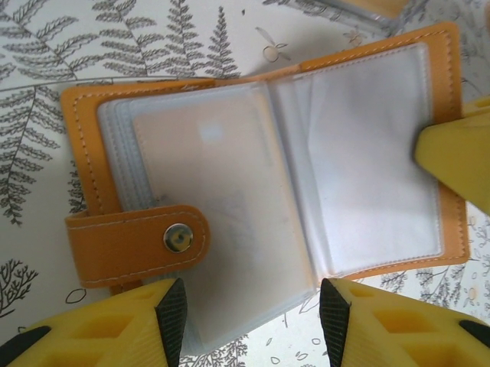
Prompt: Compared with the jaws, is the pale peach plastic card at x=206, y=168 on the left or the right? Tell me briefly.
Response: Left.

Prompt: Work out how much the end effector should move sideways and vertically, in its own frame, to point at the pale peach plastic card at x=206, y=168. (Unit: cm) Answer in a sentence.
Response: The sideways and vertical offset from the gripper's axis to the pale peach plastic card at x=206, y=168 is 1.7 cm to the left and 2.8 cm up.

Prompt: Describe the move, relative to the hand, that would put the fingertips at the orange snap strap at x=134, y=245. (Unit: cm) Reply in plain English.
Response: 3.7 cm to the left, 1.4 cm up and 0.6 cm forward in the gripper frame.

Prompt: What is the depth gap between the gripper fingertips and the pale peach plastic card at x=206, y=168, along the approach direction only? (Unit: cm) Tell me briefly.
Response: Around 3.4 cm forward.

